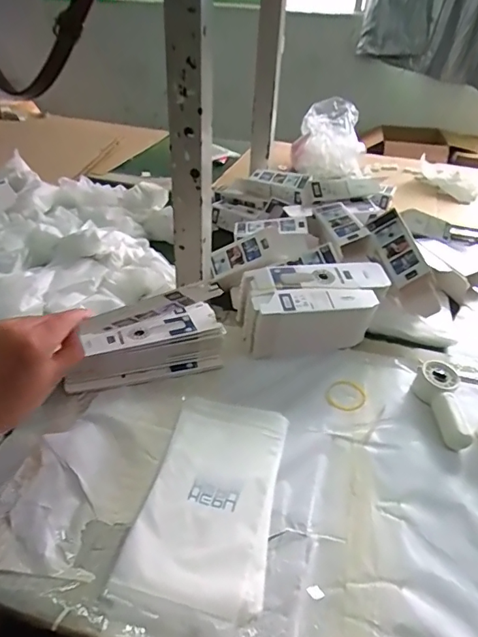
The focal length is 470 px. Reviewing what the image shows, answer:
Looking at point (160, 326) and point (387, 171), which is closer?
point (160, 326)

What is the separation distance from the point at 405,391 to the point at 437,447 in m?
0.084

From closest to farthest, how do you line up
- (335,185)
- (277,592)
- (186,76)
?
(277,592)
(186,76)
(335,185)

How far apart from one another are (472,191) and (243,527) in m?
0.980

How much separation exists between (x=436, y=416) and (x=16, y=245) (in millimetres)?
601

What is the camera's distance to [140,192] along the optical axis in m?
0.874

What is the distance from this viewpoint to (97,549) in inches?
16.47

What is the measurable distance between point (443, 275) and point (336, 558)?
49.9 cm

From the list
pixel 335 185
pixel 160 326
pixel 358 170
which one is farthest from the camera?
pixel 358 170

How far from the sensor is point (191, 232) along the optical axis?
0.619 m

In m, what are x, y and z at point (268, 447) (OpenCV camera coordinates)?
(0.032, 0.141, 0.509)

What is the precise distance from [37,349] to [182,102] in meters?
0.303

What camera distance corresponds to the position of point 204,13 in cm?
47.1

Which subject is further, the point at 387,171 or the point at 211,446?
the point at 387,171

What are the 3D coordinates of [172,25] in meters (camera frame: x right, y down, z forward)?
(-0.068, -0.302, 0.481)

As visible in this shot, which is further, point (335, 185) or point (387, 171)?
point (387, 171)

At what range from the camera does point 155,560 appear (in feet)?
1.346

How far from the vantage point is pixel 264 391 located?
574 millimetres

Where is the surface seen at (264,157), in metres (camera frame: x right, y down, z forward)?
(0.053, -0.334, 0.969)

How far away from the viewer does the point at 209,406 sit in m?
0.554

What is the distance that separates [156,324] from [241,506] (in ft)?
0.847

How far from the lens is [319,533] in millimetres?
440

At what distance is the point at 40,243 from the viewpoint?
0.688 metres
